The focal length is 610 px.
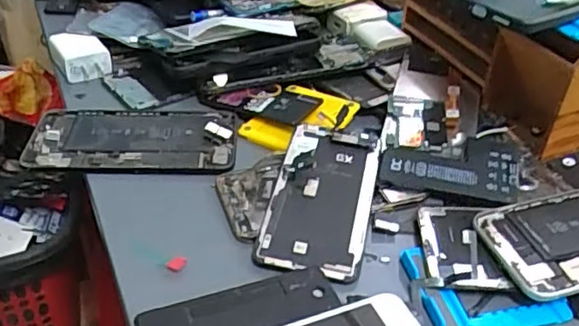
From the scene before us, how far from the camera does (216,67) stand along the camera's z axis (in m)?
0.516

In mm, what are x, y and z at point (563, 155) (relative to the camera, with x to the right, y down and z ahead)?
(211, -6, 469)

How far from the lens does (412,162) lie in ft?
1.445

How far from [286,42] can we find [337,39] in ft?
0.213

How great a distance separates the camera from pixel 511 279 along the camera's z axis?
360 millimetres

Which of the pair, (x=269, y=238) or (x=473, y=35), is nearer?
(x=269, y=238)

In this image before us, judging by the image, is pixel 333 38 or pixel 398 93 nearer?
pixel 398 93

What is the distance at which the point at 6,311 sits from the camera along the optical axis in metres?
0.937

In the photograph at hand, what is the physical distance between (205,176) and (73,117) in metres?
0.133

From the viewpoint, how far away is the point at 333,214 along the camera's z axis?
40.3 centimetres

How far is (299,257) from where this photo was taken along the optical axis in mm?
378

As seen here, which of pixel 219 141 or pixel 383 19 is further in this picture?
pixel 383 19

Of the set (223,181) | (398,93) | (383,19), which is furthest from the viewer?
(383,19)

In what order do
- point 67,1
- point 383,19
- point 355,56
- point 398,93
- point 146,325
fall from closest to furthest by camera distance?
1. point 146,325
2. point 398,93
3. point 355,56
4. point 383,19
5. point 67,1

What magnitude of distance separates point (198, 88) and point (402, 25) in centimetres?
21.4

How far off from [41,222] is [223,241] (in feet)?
2.234

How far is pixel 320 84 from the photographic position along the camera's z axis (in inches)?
20.80

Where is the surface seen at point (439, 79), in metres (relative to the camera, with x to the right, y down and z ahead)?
(0.126, -0.070, 0.510)

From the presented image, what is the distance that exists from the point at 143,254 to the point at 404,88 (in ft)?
0.824

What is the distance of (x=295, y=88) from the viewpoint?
51.3 cm

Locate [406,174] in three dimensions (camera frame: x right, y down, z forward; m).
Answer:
(0.084, 0.008, 0.435)

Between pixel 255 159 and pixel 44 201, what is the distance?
2.093 feet

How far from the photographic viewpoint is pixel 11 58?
5.771 ft
